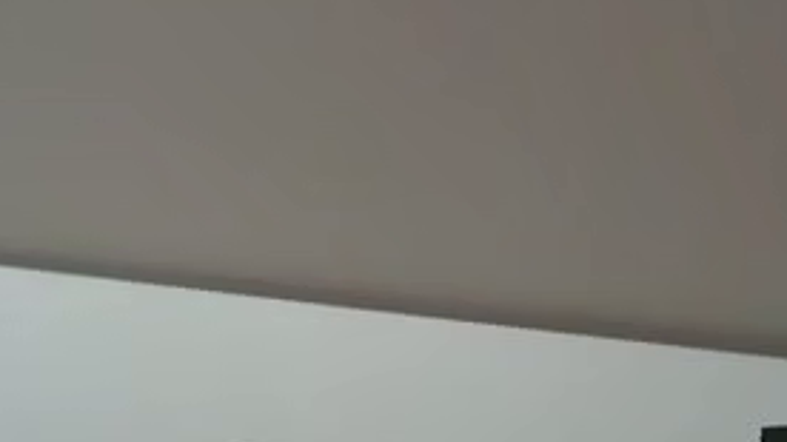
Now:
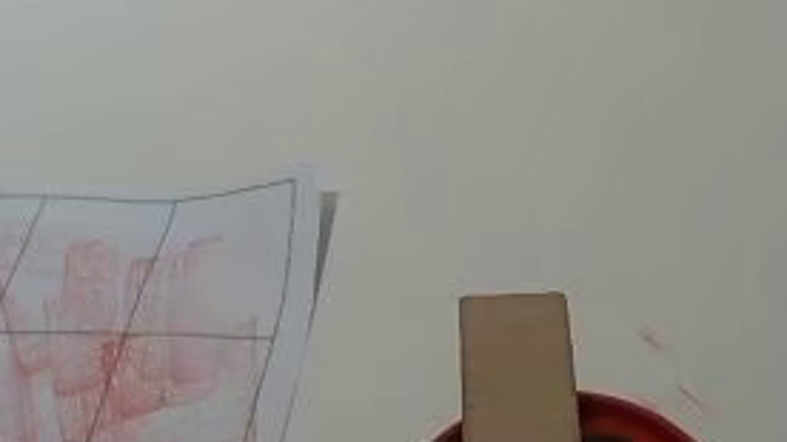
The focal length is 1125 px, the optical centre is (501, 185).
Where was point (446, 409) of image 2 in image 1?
out of view
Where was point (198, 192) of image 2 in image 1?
out of view
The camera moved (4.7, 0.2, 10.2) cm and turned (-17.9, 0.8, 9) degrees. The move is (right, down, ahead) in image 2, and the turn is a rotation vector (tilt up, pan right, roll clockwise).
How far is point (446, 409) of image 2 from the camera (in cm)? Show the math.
In image 1: out of view, so can't triangulate
Estimated depth ≈ 22.7 cm
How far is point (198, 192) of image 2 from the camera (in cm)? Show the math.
In image 1: out of view, so can't triangulate
Estimated depth ≈ 26.0 cm
